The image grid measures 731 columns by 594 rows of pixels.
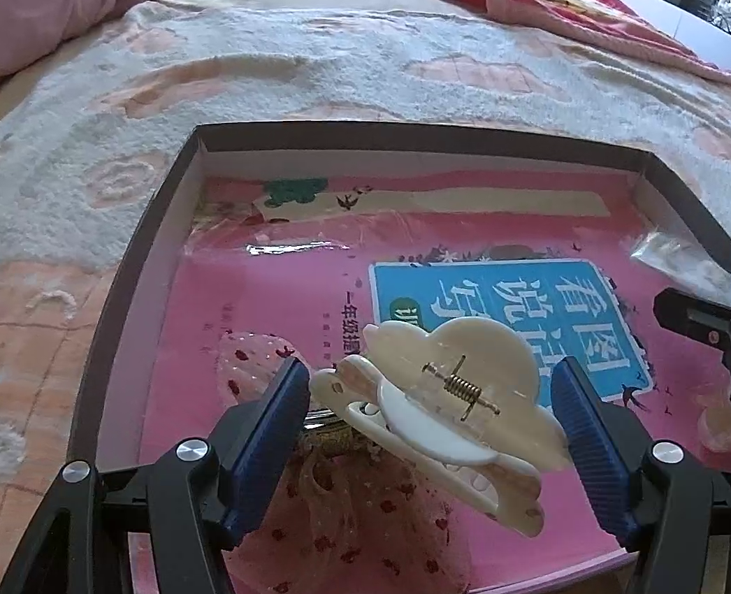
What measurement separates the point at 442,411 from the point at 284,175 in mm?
179

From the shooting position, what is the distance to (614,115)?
1.205 ft

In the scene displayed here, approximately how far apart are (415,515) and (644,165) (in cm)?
26.9

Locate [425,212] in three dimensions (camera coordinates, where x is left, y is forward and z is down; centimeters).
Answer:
(-3.2, 23.0, -4.6)

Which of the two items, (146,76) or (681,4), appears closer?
(146,76)

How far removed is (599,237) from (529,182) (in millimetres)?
57

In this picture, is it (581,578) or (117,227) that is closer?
(581,578)

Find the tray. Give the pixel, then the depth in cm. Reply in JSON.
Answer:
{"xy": [177, 263], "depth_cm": 19.1}

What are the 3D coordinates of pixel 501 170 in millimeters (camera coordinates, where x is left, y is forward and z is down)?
(-82, 247, -77)

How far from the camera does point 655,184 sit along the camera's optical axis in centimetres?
23.7

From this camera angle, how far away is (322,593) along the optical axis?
97 mm

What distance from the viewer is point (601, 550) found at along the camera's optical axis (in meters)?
0.116

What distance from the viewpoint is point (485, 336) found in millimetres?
112

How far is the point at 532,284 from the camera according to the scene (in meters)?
0.196

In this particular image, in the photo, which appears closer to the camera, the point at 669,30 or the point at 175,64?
the point at 175,64

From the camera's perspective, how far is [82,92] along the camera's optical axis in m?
0.321

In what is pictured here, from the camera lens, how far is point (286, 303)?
184 mm

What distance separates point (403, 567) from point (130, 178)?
267mm
